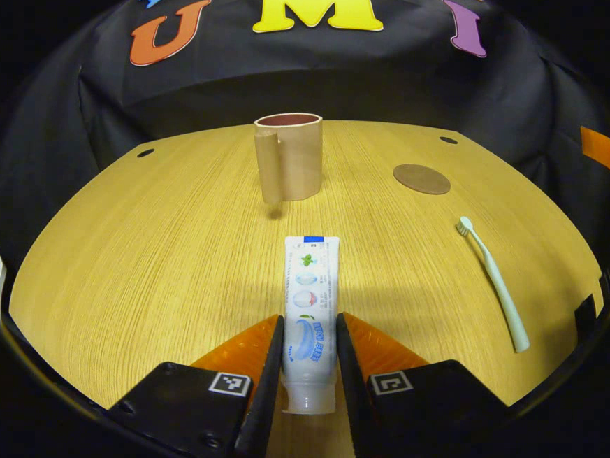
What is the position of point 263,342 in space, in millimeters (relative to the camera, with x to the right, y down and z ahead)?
(-23, 71, 107)

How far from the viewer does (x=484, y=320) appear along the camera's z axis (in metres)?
0.13

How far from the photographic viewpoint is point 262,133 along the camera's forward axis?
193mm

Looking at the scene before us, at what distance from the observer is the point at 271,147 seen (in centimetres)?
19.5

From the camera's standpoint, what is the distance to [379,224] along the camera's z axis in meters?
0.22

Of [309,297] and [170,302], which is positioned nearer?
[309,297]

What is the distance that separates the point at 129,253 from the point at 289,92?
548 mm

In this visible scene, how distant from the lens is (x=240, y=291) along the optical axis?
6.57 inches

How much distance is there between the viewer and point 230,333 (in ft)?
0.45

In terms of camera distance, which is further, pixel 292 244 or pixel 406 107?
pixel 406 107

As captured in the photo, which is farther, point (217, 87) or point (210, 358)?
point (217, 87)

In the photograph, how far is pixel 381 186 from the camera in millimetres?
278

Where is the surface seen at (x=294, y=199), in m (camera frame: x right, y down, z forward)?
(-0.012, -0.039, 0.256)

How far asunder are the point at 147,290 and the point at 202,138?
1.572 ft

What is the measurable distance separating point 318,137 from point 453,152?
1.203ft

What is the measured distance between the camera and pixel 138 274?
0.571 ft

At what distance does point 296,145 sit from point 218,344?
213 mm
